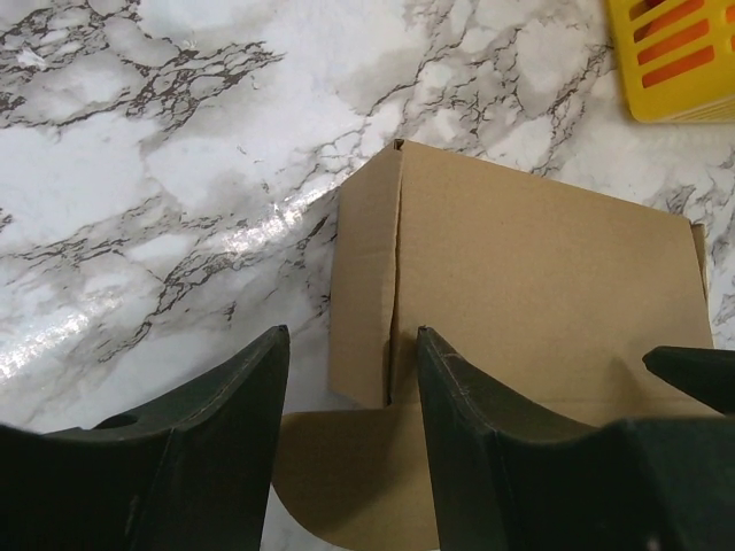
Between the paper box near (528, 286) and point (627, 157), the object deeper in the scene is point (627, 157).
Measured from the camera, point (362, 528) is 14 centimetres away.
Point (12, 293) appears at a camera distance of 15 centimetres.
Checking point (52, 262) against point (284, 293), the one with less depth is point (52, 262).
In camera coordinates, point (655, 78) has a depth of 27 centimetres.
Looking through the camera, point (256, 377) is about 11 centimetres away.
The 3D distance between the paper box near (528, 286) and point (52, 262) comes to 17 centimetres.
